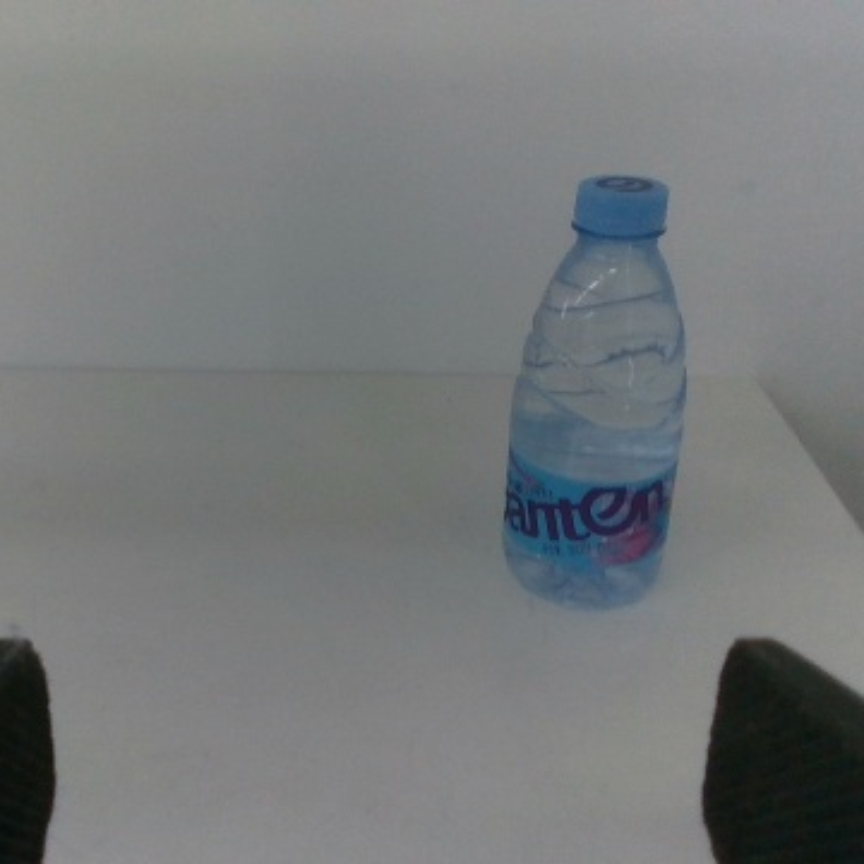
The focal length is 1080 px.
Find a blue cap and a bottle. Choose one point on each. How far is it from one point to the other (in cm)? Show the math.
Blue cap: at (620, 202), depth ~ 37.9 cm
Bottle: at (598, 399), depth ~ 40.6 cm
Offset in the image plane ~ 6.8 cm
Depth offset = 40.6 - 37.9 = 2.7 cm
Distance = sqrt(offset in the image plane**2 + depth offset**2) = sqrt(6.8**2 + 2.7**2) = 7.3 cm
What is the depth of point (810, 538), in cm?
49.7
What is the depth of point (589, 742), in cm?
38.4
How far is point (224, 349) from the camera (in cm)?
65.3
